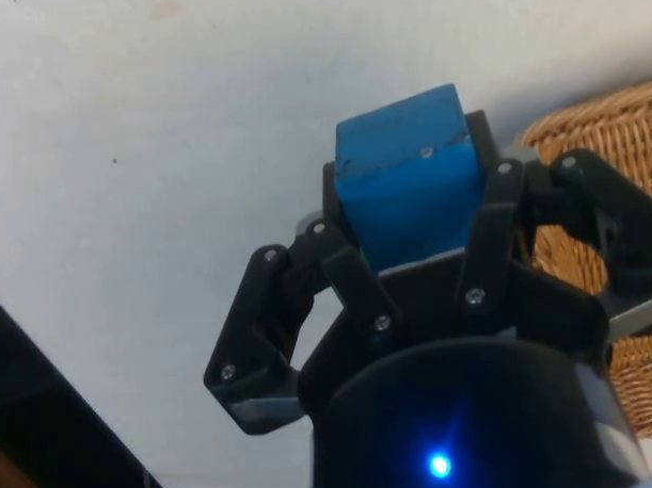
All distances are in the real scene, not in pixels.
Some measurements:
d(pixel <556, 266>, pixel <21, 264>)	403 millimeters
spatial distance pixel <307, 172> to pixel <18, 17>	198 millimeters
pixel <273, 459> behind pixel <18, 17> (depth)	270 millimeters
pixel <556, 266> camera depth	420 millimeters
pixel <6, 213> camera distance	489 millimeters
pixel <185, 234> / pixel <273, 459> distance	292 millimeters
depth at pixel <307, 172>	445 millimeters
pixel <185, 234> z-depth	489 millimeters
